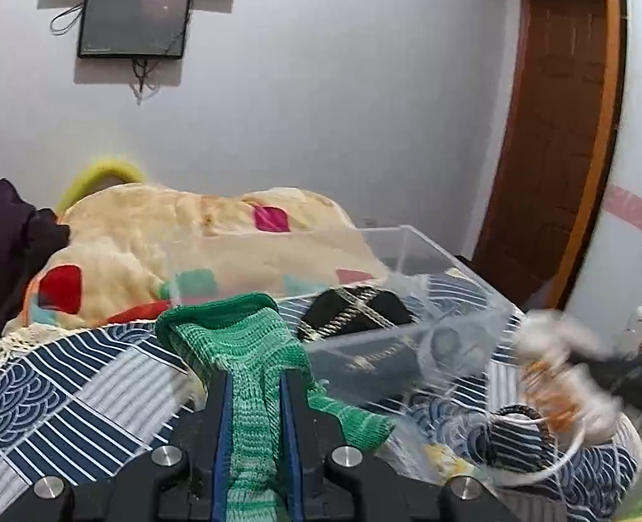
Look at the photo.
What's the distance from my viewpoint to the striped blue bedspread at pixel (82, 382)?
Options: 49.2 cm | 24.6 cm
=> 24.6 cm
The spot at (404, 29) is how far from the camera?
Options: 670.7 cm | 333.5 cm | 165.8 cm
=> 165.8 cm
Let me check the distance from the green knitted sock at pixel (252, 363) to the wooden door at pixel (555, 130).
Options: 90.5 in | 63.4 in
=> 90.5 in
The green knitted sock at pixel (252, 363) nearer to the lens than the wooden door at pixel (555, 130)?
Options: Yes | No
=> Yes
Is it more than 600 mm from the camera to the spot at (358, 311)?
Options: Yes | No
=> No
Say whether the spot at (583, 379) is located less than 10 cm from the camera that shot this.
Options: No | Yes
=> No
